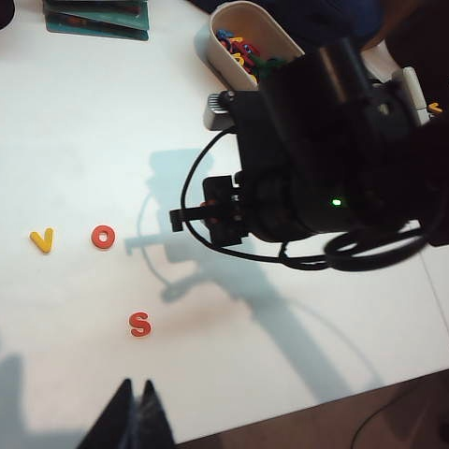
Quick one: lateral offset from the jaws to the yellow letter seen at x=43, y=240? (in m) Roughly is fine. Approximately 0.13 m to the left.
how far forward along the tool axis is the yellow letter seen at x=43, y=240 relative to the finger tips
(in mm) The yellow letter seen at x=43, y=240 is 294 mm ahead.
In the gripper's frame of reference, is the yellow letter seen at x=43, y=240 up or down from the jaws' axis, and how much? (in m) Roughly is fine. Move the gripper 0.14 m down.
